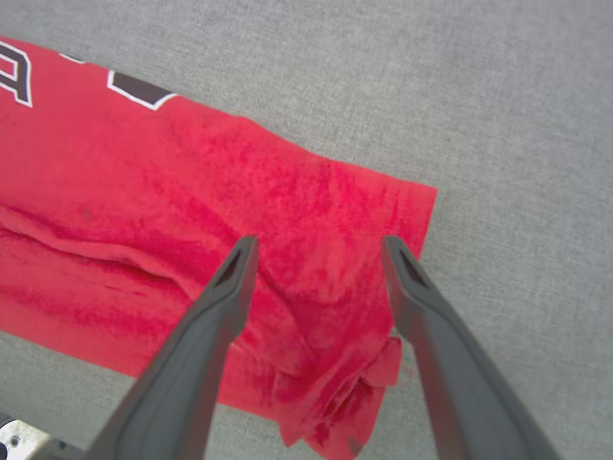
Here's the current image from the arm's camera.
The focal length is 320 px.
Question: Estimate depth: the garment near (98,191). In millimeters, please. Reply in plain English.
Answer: The range from the camera to the garment near (98,191) is 169 millimeters.

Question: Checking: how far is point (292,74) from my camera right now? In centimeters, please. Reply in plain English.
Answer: Along the camera's viewing axis, point (292,74) is 17.5 centimeters out.

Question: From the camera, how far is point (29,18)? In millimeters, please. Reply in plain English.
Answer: In this image, the depth of point (29,18) is roughly 187 millimeters.

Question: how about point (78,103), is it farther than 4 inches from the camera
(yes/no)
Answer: yes

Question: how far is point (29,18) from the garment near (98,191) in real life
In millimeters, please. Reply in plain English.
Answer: The real-world distance between the garment near (98,191) and point (29,18) is approximately 128 millimeters.

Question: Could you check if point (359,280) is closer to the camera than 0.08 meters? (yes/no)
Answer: no

